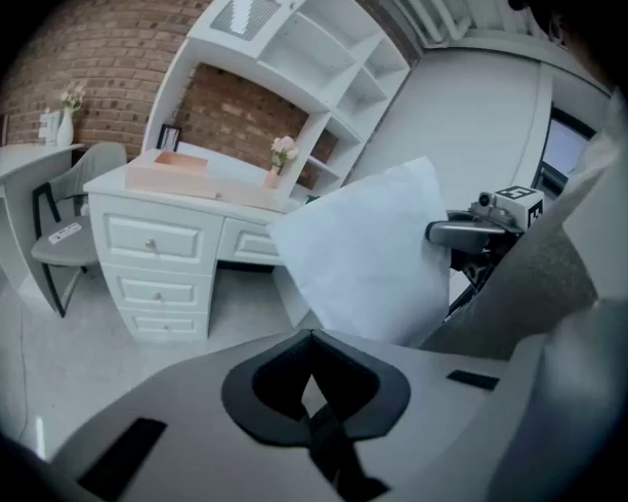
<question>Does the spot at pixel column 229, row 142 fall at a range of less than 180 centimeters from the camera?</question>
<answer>Yep.</answer>
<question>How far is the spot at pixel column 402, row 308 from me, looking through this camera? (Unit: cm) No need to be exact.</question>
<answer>17 centimeters.</answer>
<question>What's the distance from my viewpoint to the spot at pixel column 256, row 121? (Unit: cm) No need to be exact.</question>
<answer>71 centimeters.</answer>
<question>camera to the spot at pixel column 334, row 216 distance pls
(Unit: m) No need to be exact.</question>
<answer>0.15 meters.</answer>
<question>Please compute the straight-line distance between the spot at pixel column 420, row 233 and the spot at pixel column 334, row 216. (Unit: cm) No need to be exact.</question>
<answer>11 centimeters.</answer>
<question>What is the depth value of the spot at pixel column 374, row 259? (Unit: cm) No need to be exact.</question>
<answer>16 centimeters.</answer>
